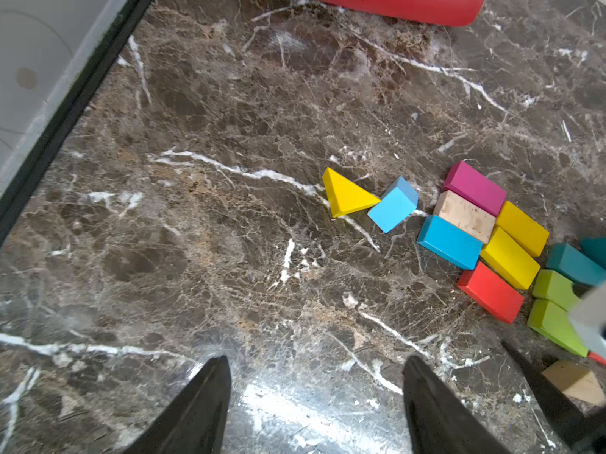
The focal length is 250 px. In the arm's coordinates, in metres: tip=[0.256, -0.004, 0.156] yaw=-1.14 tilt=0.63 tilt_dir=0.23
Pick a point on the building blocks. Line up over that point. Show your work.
Building blocks: pixel (465, 214)
Going straight down, the gripper lands at: (291, 308)
Offset right in the image ≈ 0.179 m
Offset up in the image ≈ 0.086 m
Image right, in the arm's axes = (cos(yaw), sin(yaw)) = (cos(-1.14), sin(-1.14)) = (0.418, -0.909)
Image up, in the arm's axes = (-sin(yaw), cos(yaw)) = (0.909, 0.418)
Move = offset right × image right + offset up × image up = 0.179 × (0.418, -0.909) + 0.086 × (0.909, 0.418) = (0.153, -0.127) m
Target = tip + move = (0.256, -0.004) + (0.153, -0.127) = (0.409, -0.131) m
Distance to move = √(0.153² + (-0.127)²) = 0.199 m
Lined up already (within 0.02 m)? 0.199 ≥ 0.02, so no
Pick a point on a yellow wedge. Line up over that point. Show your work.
Yellow wedge: pixel (347, 192)
Going straight down, the gripper lands at: (291, 308)
Offset right in the image ≈ 0.049 m
Offset up in the image ≈ 0.099 m
Image right, in the arm's axes = (cos(yaw), sin(yaw)) = (cos(-1.14), sin(-1.14)) = (0.418, -0.909)
Image up, in the arm's axes = (-sin(yaw), cos(yaw)) = (0.909, 0.418)
Move = offset right × image right + offset up × image up = 0.049 × (0.418, -0.909) + 0.099 × (0.909, 0.418) = (0.110, -0.003) m
Target = tip + move = (0.256, -0.004) + (0.110, -0.003) = (0.366, -0.007) m
Distance to move = √(0.110² + (-0.003)²) = 0.110 m
Lined up already (within 0.02 m)? 0.110 ≥ 0.02, so no
